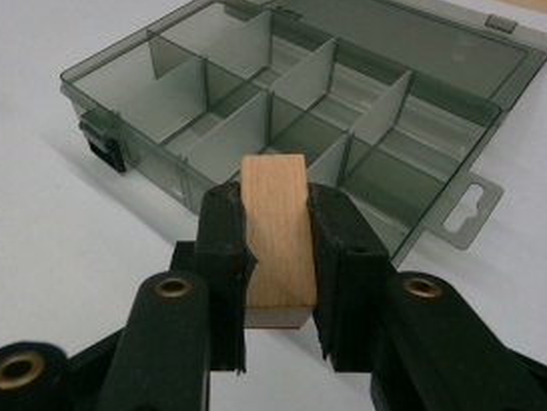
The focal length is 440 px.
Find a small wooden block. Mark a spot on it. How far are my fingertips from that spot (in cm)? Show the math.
Where the fingertips would meet: at (268, 217), depth ≈ 11.2 cm
Small wooden block: at (275, 231), depth ≈ 8.5 cm
Forward = object depth - fingertip depth = 8.5 - 11.2 = -2.7 cm
Right of the fingertips ≈ -0.1 cm
Down from the fingertips ≈ 0.1 cm
Total distance = √(forward² + right² + down²) = √((-2.7)² + (-0.1)² + 0.1²) = 2.7 cm
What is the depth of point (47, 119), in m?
0.28
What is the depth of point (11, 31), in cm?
34.6
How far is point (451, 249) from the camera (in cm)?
21.1
